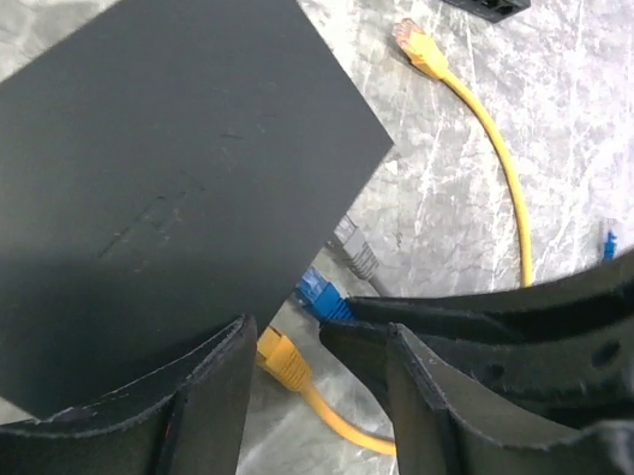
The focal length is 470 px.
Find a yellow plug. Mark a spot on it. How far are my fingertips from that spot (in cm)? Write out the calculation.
Where the fingertips would meet: pixel (319, 331), depth ~ 14.9 cm
Yellow plug: pixel (416, 43), depth ~ 24.2 cm
Ahead = object depth - fingertip depth = 24.2 - 14.9 = 9.3 cm
Right of the fingertips ~ 4.6 cm
Down from the fingertips ~ -13.8 cm
Straight-line distance = sqrt(ahead**2 + right**2 + down**2) = sqrt(9.3**2 + 4.6**2 + (-13.8)**2) = 17.3 cm
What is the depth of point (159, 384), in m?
0.092
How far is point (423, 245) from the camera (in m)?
0.253
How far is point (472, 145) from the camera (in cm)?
28.7
